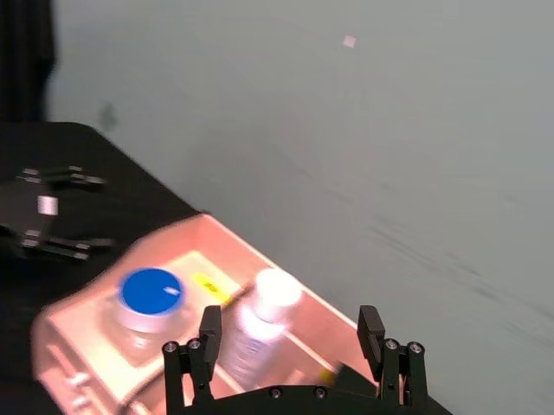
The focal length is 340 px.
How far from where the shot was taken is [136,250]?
1.102 feet

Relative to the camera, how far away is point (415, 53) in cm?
39.0

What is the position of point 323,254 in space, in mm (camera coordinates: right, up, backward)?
(75, -72, -526)

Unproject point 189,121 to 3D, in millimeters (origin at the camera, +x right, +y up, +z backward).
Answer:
(-157, 158, -624)

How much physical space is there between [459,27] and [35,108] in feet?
3.132

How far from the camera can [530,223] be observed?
14.38 inches

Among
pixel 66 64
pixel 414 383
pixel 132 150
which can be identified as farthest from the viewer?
pixel 66 64

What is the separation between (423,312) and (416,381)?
1.238 ft

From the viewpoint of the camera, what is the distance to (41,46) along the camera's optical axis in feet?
2.574

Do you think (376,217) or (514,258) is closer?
(514,258)

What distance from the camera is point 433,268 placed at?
0.436m

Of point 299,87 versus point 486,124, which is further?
point 299,87

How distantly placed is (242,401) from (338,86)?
0.422 metres

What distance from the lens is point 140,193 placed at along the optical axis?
643 millimetres

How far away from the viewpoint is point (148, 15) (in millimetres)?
616

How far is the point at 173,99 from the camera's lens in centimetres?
63.4

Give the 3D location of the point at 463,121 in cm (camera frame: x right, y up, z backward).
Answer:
(21.1, 9.7, -37.9)

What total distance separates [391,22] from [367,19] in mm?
31

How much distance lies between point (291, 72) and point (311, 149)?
0.370 feet

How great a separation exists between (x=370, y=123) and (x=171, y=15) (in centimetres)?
40.5

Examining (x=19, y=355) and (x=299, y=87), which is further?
(x=299, y=87)

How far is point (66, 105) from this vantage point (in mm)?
859

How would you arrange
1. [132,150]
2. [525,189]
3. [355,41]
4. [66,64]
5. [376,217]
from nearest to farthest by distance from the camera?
[525,189], [355,41], [376,217], [132,150], [66,64]
